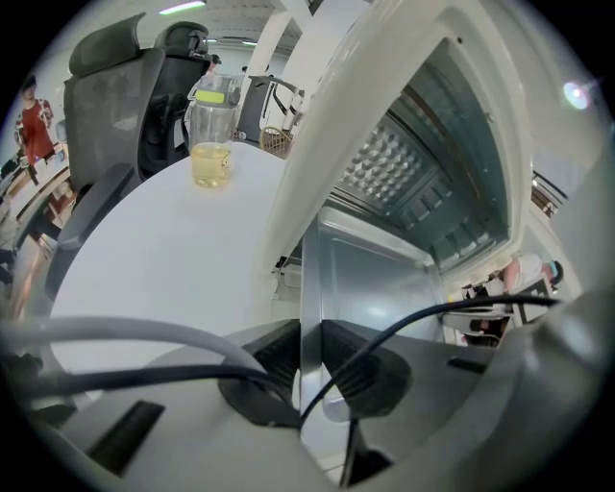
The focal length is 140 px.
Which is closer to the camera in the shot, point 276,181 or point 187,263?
point 187,263

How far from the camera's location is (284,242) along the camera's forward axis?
11.6 centimetres

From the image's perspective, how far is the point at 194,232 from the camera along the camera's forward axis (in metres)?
0.16

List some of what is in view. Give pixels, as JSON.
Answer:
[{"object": "clear jar", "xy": [211, 144]}]

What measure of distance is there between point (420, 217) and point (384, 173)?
14.5 cm

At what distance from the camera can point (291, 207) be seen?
0.09 m

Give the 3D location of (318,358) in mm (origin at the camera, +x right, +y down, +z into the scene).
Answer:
(7, 86, 94)

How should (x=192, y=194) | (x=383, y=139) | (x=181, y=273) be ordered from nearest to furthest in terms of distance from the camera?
(x=181, y=273) → (x=192, y=194) → (x=383, y=139)

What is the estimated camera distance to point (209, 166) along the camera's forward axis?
0.619 ft

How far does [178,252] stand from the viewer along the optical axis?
5.37 inches

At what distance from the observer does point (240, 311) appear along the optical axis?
13.5cm

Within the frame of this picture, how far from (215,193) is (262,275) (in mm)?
169

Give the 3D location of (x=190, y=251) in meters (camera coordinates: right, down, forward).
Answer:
(-0.142, 0.006, 0.145)

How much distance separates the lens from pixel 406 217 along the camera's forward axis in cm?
34.6

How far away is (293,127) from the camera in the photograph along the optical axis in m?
2.37

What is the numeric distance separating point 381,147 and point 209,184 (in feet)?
1.15

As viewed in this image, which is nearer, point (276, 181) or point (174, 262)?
point (174, 262)
